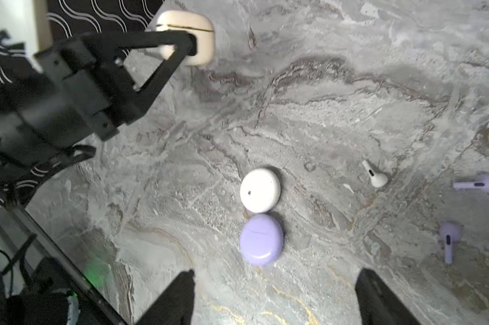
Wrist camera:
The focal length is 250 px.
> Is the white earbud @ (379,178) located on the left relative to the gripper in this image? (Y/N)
N
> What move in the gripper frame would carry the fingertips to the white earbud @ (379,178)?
right 4.3 inches / down 2.4 inches / forward 6.0 inches
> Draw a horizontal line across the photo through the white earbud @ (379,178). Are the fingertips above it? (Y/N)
N
